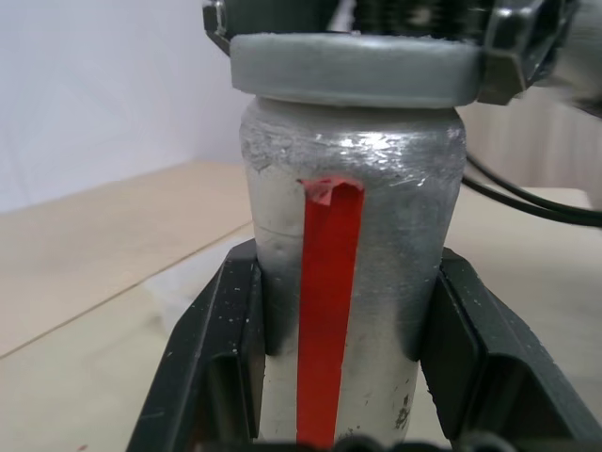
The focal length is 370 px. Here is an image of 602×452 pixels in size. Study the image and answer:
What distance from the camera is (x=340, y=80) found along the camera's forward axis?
5.7 cm

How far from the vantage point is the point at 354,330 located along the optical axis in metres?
0.072

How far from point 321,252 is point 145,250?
361 millimetres

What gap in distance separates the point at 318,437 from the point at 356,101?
6.9 cm

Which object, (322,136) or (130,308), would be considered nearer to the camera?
(322,136)

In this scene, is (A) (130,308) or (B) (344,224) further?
(A) (130,308)

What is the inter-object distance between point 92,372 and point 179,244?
0.621 feet

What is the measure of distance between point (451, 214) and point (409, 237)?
1.2 cm

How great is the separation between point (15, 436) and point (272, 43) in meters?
0.222

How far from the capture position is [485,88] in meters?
0.064

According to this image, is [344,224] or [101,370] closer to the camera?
[344,224]

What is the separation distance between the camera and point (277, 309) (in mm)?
79

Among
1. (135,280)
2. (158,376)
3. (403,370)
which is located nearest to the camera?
(158,376)

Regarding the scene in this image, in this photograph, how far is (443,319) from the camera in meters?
0.072

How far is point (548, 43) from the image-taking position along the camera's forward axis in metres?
0.061

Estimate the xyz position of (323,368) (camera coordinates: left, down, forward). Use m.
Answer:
(-0.004, 0.028, 0.073)

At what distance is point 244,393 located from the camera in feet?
0.209

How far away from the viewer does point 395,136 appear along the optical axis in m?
0.060

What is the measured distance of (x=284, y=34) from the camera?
0.191 feet

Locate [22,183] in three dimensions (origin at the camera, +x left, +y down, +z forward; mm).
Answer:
(426, -68, 558)

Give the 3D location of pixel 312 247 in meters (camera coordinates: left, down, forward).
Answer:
(-0.002, 0.003, 0.063)

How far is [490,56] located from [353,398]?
72 mm

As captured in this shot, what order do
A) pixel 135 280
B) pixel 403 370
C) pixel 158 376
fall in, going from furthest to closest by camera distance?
1. pixel 135 280
2. pixel 403 370
3. pixel 158 376
